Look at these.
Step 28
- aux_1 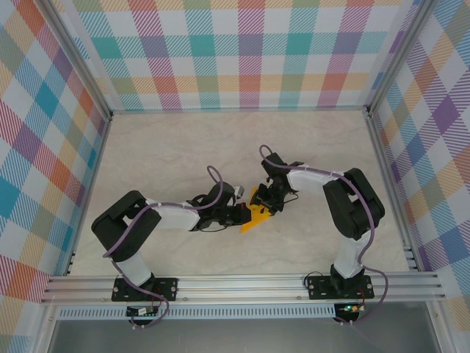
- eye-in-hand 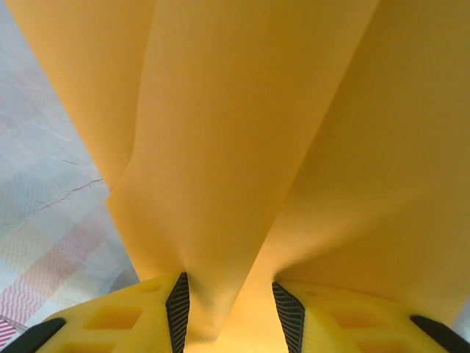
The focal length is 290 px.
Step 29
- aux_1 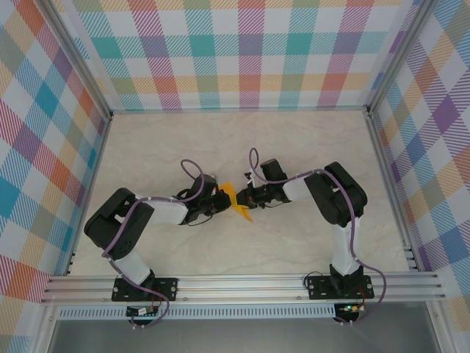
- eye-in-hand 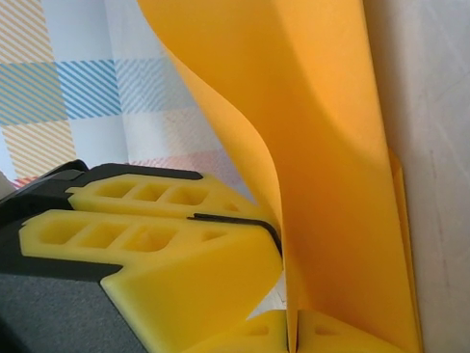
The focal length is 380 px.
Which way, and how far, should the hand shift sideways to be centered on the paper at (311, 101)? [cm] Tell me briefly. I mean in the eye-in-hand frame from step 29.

It's 0.3 cm to the right.

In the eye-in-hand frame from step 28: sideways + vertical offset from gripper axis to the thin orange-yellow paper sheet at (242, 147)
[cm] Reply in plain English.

Needs 0.1 cm to the right and 5.1 cm up to point at the thin orange-yellow paper sheet at (242, 147).

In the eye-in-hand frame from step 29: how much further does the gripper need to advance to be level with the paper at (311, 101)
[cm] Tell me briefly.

Roughly 0.8 cm.

